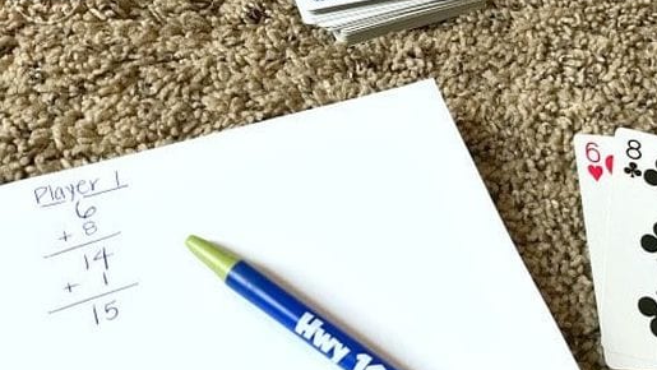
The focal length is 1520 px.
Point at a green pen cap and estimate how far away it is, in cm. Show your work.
Location: (212, 255)
Endpoints: (188, 239), (230, 268)
Size in pixels = √((230 - 188)² + (268 - 239)²) = 51 px
Real size ≈ 1.7 cm
Depth = focal length × real size / size in pixels = 1520 × 1.7 / 51 = 50.7 cm
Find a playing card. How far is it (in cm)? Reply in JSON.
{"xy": [646, 234], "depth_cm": 53.8}
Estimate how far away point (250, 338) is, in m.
0.499
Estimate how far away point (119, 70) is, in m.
0.565
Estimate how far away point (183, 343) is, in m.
0.497
